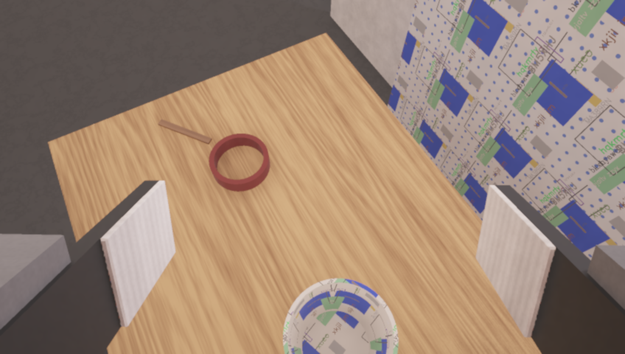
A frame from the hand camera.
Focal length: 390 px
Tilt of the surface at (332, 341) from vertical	90 deg
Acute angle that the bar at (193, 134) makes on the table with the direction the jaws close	22 deg
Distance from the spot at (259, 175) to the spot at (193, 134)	14.8cm
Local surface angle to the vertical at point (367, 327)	13 deg
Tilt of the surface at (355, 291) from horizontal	85 deg
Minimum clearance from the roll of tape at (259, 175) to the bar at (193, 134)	2.4cm
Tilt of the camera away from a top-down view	29 deg
